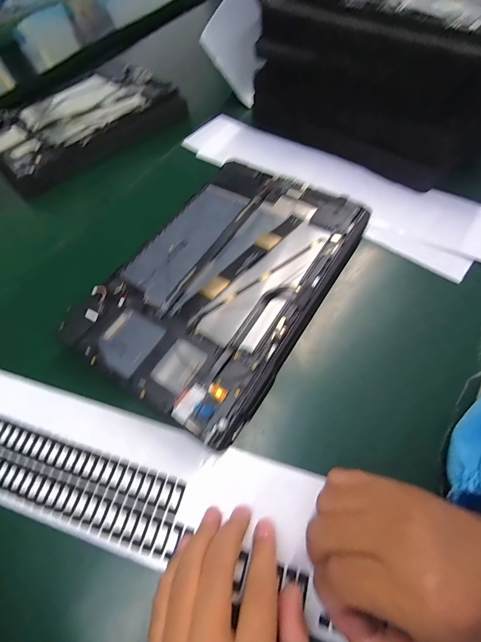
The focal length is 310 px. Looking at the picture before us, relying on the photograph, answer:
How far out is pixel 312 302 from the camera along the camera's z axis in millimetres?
235

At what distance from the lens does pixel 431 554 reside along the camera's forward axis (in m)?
0.127

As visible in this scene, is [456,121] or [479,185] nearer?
[456,121]

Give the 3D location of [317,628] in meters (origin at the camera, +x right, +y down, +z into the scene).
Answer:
(0.041, 0.163, 0.162)

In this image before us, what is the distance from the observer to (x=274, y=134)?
36.9cm

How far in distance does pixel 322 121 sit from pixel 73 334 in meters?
0.328

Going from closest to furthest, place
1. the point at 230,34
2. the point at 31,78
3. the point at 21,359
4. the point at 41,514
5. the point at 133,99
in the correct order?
1. the point at 41,514
2. the point at 21,359
3. the point at 230,34
4. the point at 133,99
5. the point at 31,78

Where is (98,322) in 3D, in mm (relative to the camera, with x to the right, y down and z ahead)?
(-108, 1, 233)

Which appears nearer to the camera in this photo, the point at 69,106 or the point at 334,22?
the point at 334,22

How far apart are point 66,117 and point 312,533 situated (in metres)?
0.529

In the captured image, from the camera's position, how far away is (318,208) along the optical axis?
10.84 inches

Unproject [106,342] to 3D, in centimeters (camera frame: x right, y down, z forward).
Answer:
(-9.9, 1.6, 22.6)

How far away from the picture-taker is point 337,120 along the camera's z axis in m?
0.322

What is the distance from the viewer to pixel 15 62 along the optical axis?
707 mm

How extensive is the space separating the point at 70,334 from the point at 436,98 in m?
0.355

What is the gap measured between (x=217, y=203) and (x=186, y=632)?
0.293m

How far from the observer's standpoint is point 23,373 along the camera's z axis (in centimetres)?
24.3

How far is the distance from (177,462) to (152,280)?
13.8 cm

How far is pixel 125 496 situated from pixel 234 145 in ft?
1.216

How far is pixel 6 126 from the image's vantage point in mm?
399

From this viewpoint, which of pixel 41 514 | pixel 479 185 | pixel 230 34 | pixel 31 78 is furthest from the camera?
pixel 31 78

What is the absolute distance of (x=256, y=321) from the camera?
22.5 cm
